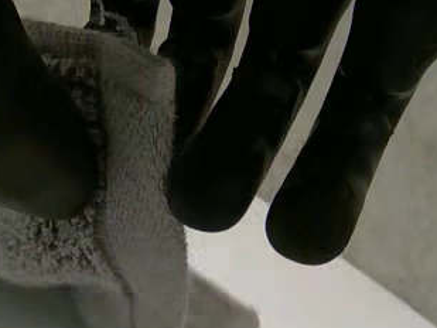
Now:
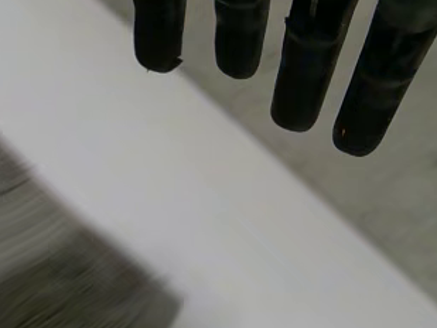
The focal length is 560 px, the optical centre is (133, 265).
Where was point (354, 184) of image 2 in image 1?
[392, 258]
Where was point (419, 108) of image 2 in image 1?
out of view
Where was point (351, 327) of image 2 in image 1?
out of view
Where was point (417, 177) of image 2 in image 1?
out of view
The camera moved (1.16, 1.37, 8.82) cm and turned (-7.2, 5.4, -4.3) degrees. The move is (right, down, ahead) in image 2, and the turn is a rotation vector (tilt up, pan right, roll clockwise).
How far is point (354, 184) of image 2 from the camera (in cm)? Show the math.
In image 1: (392, 258)
Lens distortion: small
Without the rotation = (392, 258) rotated by (7.2, -5.4, 4.3) degrees = (334, 206)
Parallax in y = 206 − 184 = 22 px
Pixels from centre = 206 − 265 = -59 px
Depth = (focal length × move down − pixels from centre × move ahead) / parallax = (560 × 1.37 − (-59) × 8.82) / 22 = (767.2 − (-520.38)) / 22 = 1287.58 / 22 = 58.5 cm
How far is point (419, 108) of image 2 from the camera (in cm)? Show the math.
In image 1: out of view, so can't triangulate
Estimated depth ≈ 53.9 cm
